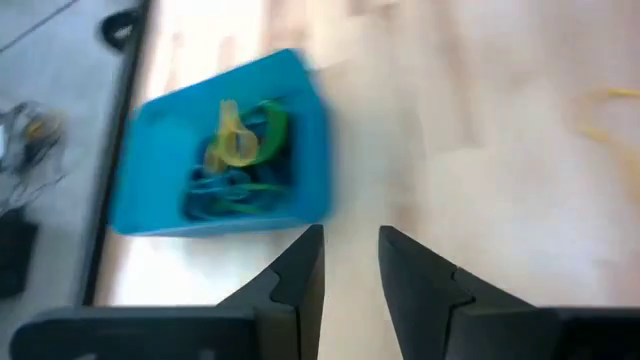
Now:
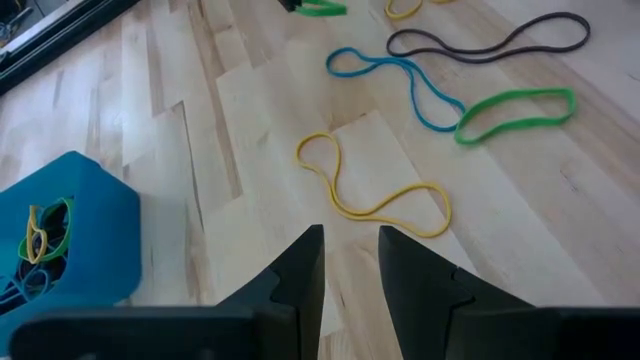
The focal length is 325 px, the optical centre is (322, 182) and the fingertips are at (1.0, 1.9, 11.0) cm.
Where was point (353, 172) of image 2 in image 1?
out of view
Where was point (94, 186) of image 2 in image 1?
[303, 94]
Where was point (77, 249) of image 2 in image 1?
[302, 169]
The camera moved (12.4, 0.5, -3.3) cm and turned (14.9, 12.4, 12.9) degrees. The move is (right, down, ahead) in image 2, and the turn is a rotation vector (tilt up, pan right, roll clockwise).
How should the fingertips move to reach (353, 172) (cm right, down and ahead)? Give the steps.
Match in image 1: out of view, so can't triangulate
Depth ≈ 24.4 cm
Right of the camera = (x - centre x) · depth / focal length = (353 - 322) · 24.4 / 325 = 2.3 cm
Down from the camera = (y - centre y) · depth / focal length = (172 - 182) · 24.4 / 325 = -0.8 cm
Offset = (right, down, depth) - fingertips = (2.3, -0.8, 24.4) - (1.0, 1.9, 11.0) = (1.3, -2.7, 13.4) cm
Would closing now pinch that exact spot? no
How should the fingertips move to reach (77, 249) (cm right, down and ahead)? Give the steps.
Match in image 1: (302, 169)
Lens distortion: small
With the camera's turn undone = (302, 169) rotated by (-14.9, -12.4, -12.9) degrees = (235, 269)
Shift in x = 235 - 77 = 158 px
Pixels from centre = 235 - 322 = -87 px
Depth = (focal length · move right - pixels from centre · move ahead) / shift = (325 · 12.4 - (-87) · (-3.3)) / 158 = (4030 - 287.1) / 158 = 3742.9 / 158 = 23.7 cm
Right of the camera ≈ -18.2 cm
Down from the camera ≈ 4.9 cm
Offset = (right, down, depth) - fingertips = (-18.2, 4.9, 23.7) - (1.0, 1.9, 11.0) = (-19.2, 3.0, 12.7) cm
Would closing now pinch that exact spot? no
